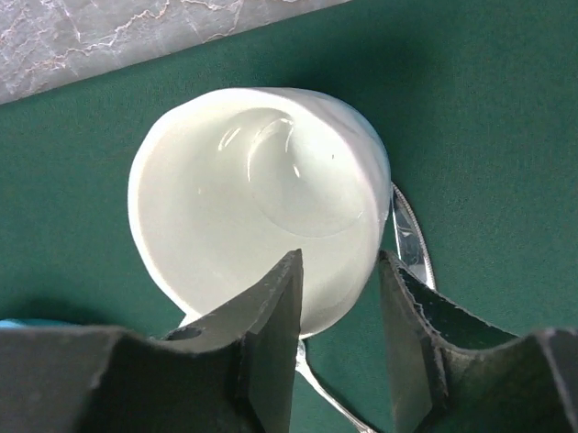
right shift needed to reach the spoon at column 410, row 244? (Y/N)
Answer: Y
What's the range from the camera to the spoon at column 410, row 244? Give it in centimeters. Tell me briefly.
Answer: Estimated at 21cm.
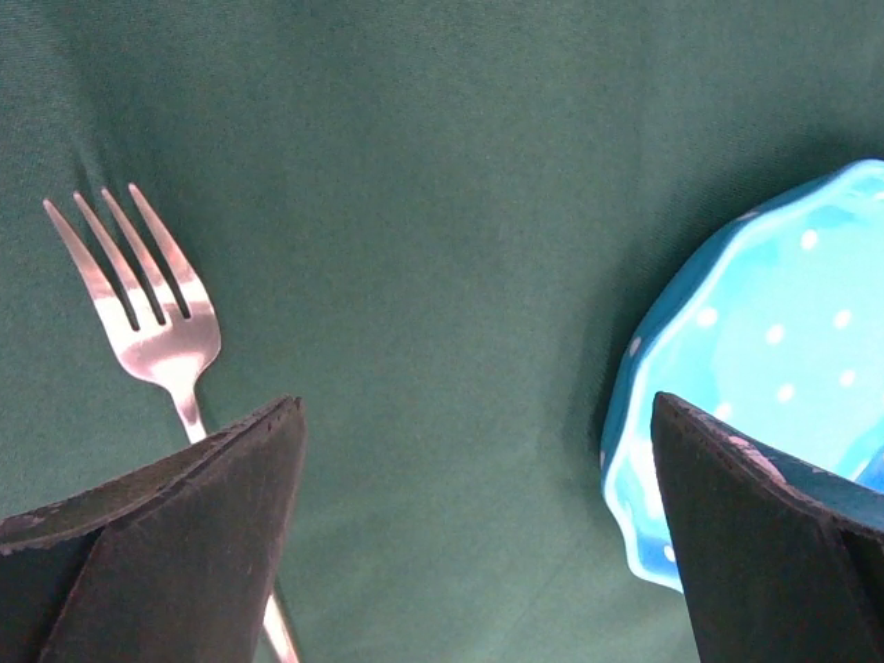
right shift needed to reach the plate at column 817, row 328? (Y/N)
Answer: Y
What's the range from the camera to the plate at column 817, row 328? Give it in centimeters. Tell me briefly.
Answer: Estimated at 25cm.
